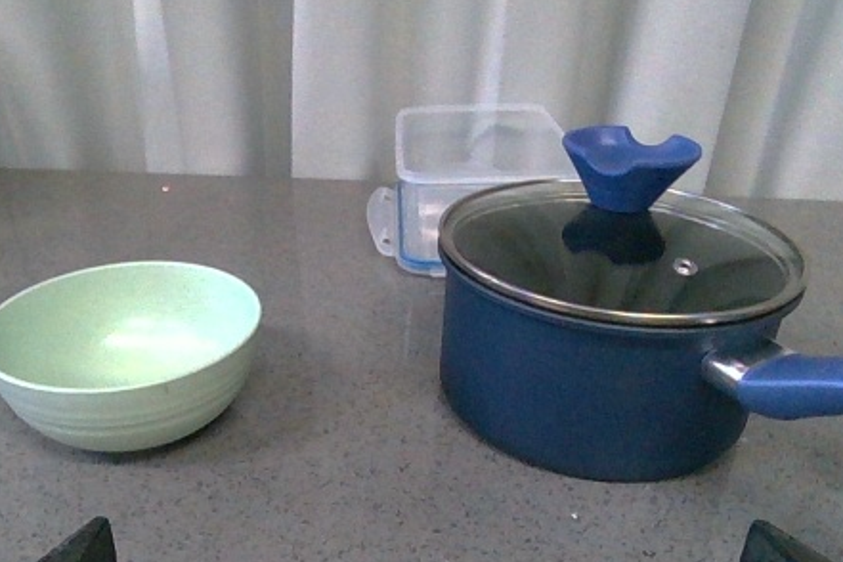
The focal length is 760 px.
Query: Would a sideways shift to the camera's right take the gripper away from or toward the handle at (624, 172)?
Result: toward
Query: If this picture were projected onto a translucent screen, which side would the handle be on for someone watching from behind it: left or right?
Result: left
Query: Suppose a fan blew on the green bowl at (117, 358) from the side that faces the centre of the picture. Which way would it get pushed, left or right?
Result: left
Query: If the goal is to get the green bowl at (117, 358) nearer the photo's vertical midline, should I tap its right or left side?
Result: left
